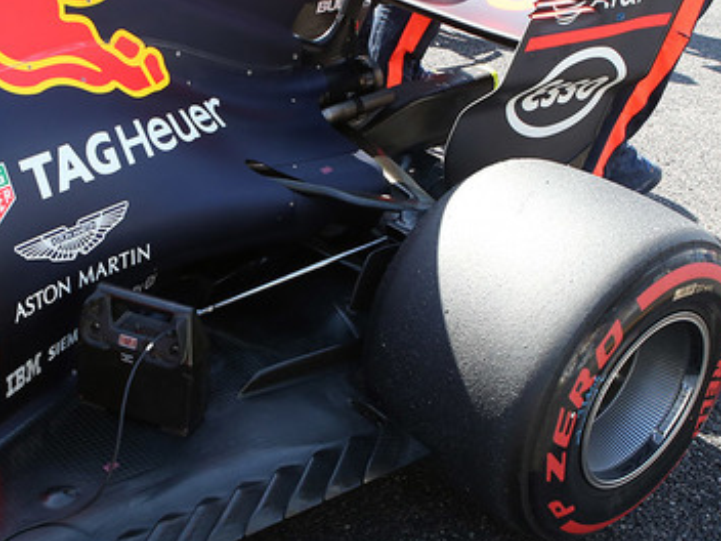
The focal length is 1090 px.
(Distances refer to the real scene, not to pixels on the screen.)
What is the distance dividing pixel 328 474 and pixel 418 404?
9.1 inches

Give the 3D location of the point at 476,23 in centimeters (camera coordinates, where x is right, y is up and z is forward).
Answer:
(31, 67, 299)

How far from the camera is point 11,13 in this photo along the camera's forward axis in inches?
82.7

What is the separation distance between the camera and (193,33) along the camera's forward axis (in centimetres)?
252

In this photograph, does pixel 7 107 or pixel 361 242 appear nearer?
pixel 7 107

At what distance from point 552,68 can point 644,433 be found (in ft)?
3.10

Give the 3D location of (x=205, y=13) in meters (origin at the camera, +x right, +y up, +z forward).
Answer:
(-0.37, 0.61, 2.55)

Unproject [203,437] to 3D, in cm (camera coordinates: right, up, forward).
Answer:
(-32, -34, 220)

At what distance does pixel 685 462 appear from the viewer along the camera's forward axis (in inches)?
114

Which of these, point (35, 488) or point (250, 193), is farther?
point (250, 193)

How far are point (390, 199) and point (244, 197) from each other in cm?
40

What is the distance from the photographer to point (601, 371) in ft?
7.35

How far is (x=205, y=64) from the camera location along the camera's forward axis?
8.37ft

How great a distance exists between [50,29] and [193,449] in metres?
0.91

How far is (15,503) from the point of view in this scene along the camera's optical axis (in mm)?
1948

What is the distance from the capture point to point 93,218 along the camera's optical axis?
83.9 inches

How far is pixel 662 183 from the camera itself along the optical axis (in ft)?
15.3

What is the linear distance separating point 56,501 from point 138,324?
36 centimetres

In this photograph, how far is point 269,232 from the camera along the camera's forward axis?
250cm

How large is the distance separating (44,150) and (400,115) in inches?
46.8
